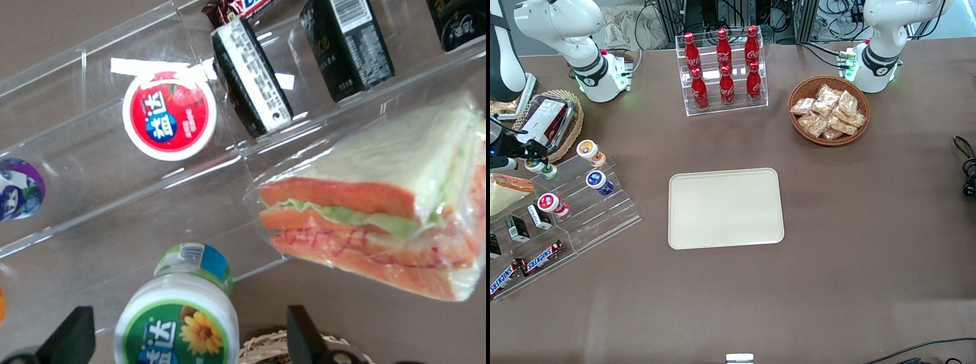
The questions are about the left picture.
- What's the vertical misalignment between the gripper heading and the green gum near (175, 341), seen in the wrist cam?
- Down 7 millimeters.
- I need to line up with the green gum near (175, 341). How far sideways?
- Left 7 millimeters.
